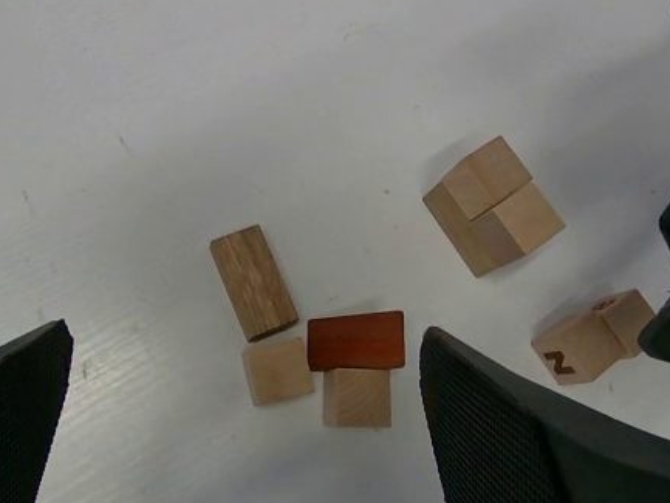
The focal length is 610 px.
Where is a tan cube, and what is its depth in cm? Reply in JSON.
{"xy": [358, 396], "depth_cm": 31.2}
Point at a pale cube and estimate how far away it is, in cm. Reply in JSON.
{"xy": [277, 370], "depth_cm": 31.1}
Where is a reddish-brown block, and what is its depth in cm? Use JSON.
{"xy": [356, 341], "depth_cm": 32.5}
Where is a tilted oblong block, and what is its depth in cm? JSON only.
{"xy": [254, 282], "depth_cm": 33.5}
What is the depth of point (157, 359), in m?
0.333
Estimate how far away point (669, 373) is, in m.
0.369
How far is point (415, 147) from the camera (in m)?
0.384
